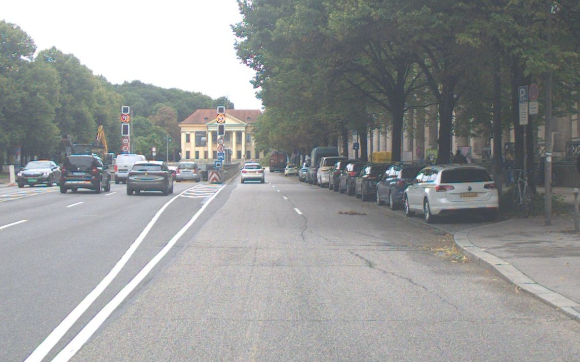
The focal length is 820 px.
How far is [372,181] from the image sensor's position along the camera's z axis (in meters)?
32.4

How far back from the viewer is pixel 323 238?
16384 millimetres

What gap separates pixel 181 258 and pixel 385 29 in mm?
10517

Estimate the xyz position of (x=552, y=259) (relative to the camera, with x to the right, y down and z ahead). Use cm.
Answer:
(376, 107, 1178)

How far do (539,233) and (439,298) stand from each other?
7387 mm

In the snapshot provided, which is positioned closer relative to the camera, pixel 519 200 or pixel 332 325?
pixel 332 325

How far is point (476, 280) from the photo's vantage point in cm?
1058

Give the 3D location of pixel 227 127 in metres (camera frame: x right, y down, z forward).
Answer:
(-5.30, -4.29, 68.97)

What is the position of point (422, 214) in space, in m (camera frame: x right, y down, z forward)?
(3.83, 0.92, 23.78)

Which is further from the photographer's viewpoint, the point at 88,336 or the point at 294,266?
the point at 294,266

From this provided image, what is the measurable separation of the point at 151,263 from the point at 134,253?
132 centimetres

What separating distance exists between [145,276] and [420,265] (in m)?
4.19

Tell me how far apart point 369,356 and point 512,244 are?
8065 millimetres

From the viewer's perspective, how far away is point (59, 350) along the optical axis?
6.48 metres

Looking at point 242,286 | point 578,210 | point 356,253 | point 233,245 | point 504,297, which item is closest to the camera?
point 504,297

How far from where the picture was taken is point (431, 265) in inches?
481

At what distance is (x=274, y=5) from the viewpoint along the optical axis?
21.4 metres

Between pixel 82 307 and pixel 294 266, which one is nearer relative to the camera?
pixel 82 307

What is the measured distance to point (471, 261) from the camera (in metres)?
12.8

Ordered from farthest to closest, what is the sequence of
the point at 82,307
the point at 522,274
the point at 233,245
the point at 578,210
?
the point at 578,210 → the point at 233,245 → the point at 522,274 → the point at 82,307

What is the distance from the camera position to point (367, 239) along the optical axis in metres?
16.3

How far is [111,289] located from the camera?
9489 mm

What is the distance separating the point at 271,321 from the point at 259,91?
34608 millimetres
